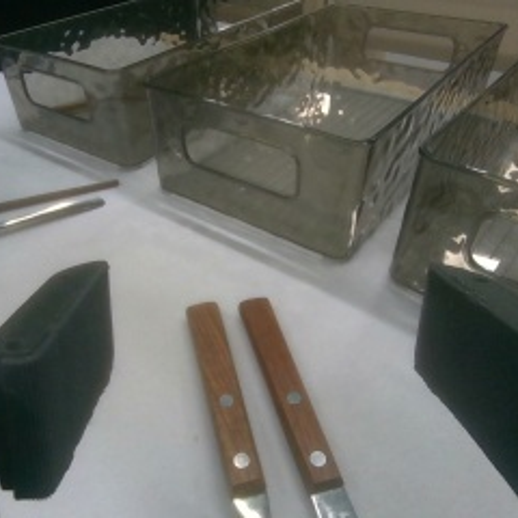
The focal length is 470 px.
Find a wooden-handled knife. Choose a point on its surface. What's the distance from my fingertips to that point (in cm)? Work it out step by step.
Where the fingertips would meet: pixel (258, 286), depth ≈ 11.2 cm
Wooden-handled knife: pixel (311, 454), depth ≈ 17.5 cm
Ahead = object depth - fingertip depth = 17.5 - 11.2 = 6.3 cm
Right of the fingertips ≈ 2.5 cm
Down from the fingertips ≈ 6.6 cm
Distance = √(ahead² + right² + down²) = √(6.3² + 2.5² + 6.6²) = 9.5 cm
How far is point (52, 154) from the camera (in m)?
0.390
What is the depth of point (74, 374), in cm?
7.9
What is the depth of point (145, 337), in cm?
23.5
